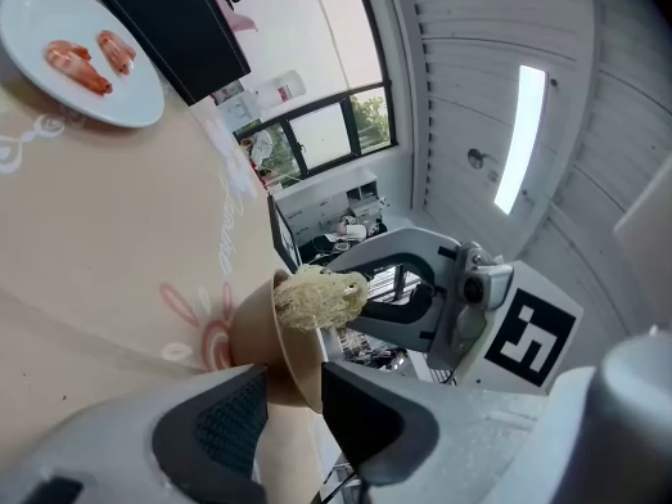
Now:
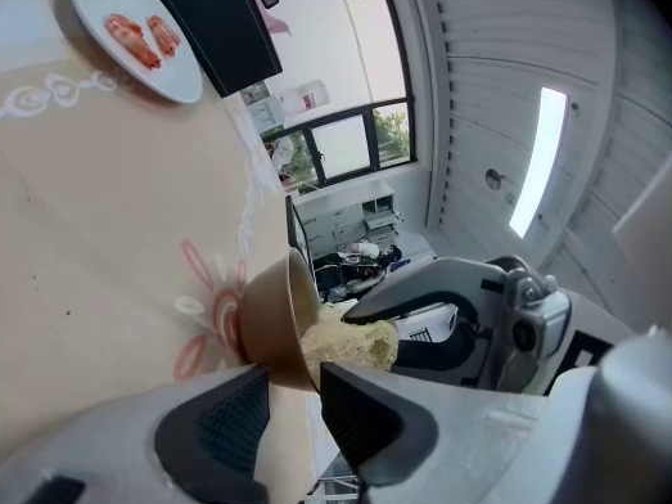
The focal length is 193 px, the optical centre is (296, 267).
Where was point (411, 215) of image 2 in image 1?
[396, 199]
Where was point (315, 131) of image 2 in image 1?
[293, 123]
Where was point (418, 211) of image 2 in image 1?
[402, 195]
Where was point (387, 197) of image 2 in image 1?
[371, 183]
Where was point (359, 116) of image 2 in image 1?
[336, 104]
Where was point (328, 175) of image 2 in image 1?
[309, 166]
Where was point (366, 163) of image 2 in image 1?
[347, 151]
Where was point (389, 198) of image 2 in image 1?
[373, 184]
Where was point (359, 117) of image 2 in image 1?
[336, 105]
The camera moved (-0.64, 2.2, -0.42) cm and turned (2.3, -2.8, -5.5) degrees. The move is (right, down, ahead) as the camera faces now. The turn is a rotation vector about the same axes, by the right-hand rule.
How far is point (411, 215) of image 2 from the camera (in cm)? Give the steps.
In image 1: (396, 199)
Lens distortion: too large to triangulate
Depth ≈ 303.7 cm
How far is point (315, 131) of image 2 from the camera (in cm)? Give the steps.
In image 1: (293, 123)
Lens distortion: too large to triangulate
Depth ≈ 226.2 cm
